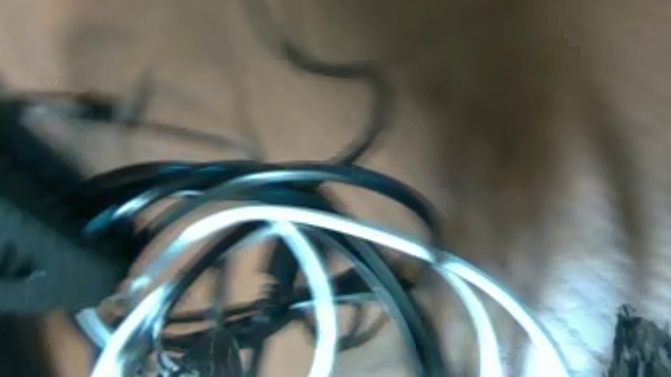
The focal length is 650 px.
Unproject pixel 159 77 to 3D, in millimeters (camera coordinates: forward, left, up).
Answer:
(344, 89, 57)

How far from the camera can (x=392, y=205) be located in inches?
8.69

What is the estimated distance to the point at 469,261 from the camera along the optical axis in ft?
0.646

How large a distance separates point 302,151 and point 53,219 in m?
0.128

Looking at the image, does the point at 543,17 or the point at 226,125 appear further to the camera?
the point at 226,125

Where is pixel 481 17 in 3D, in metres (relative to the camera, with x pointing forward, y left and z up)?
(0.202, -0.047, 0.055)

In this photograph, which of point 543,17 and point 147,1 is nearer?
point 543,17

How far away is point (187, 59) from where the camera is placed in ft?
1.071

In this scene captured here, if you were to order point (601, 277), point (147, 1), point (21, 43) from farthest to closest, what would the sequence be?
1. point (21, 43)
2. point (147, 1)
3. point (601, 277)

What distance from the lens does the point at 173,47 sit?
337 millimetres

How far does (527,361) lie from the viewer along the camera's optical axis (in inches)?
7.05

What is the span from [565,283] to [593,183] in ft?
0.093

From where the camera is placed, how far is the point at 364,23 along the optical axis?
240mm

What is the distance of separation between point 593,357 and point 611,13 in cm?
9.3

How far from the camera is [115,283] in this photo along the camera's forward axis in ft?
0.470

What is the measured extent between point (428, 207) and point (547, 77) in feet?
0.183

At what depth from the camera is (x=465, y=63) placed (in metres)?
0.205

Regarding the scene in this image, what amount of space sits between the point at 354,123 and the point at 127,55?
187 millimetres

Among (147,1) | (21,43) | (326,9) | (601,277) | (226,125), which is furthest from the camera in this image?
(21,43)

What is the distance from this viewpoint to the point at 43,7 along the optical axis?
471mm

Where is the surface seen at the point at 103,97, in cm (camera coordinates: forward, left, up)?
(38.7, 13.1, 5.3)

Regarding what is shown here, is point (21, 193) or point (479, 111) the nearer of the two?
point (21, 193)
